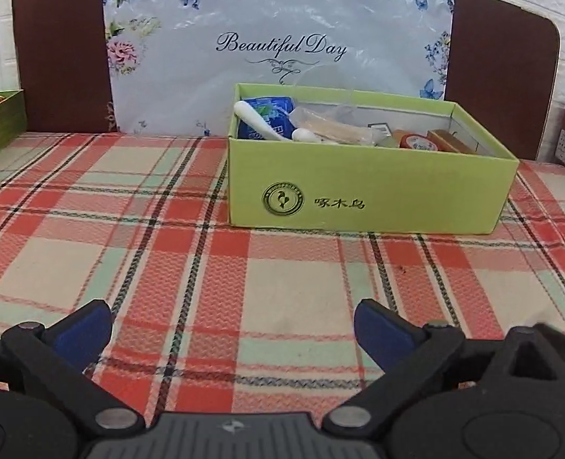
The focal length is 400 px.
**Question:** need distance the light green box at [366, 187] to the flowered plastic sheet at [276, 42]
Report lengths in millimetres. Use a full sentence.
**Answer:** From the light green box at [366, 187] to the flowered plastic sheet at [276, 42] it is 261 mm.

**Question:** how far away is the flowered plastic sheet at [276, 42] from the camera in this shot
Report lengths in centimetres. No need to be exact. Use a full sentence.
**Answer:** From where the picture was taken, the flowered plastic sheet at [276, 42] is about 48 cm away.

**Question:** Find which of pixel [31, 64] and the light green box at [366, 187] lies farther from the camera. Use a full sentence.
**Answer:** Ranking pixel [31, 64] and the light green box at [366, 187] by depth, the farther comes out as pixel [31, 64].

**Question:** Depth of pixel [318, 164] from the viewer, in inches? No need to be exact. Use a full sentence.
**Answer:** From where the picture was taken, pixel [318, 164] is about 13 in away.

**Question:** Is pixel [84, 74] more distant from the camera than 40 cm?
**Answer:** Yes.

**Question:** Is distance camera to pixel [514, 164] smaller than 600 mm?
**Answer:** Yes.

